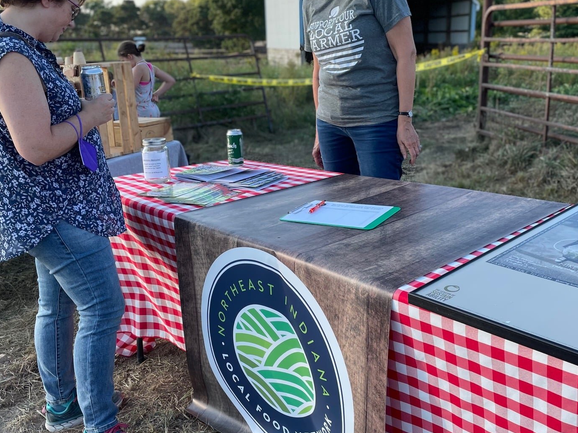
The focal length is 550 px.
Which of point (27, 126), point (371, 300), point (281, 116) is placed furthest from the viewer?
point (281, 116)

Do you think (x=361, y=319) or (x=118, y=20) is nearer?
(x=361, y=319)

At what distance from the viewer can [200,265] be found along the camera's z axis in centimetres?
188

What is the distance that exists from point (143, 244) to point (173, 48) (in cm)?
1918

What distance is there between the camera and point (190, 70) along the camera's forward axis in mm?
8826

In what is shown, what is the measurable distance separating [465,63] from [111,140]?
35.3 feet

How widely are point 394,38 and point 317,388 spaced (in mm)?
1500

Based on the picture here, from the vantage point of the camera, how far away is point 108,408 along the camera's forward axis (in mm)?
2071

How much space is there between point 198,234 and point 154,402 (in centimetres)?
101

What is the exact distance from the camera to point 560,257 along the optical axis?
4.27ft

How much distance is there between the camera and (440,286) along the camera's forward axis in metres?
1.24

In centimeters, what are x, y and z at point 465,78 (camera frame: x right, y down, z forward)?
(387, -301, 1187)

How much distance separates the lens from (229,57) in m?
8.85

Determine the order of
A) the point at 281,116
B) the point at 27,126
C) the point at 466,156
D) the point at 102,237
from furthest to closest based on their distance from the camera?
the point at 281,116 → the point at 466,156 → the point at 102,237 → the point at 27,126

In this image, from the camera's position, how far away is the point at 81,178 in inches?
71.7

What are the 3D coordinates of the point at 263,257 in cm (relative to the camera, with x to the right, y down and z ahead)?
(-7, 12, 163)

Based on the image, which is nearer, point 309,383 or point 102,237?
point 309,383

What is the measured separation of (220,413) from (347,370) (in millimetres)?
868

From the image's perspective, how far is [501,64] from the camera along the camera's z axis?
6394mm

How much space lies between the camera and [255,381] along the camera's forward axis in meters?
1.83

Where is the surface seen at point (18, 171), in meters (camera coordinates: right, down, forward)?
(-0.81, -0.14, 1.70)

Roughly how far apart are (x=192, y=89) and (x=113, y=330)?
7917mm

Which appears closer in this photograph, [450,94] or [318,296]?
[318,296]
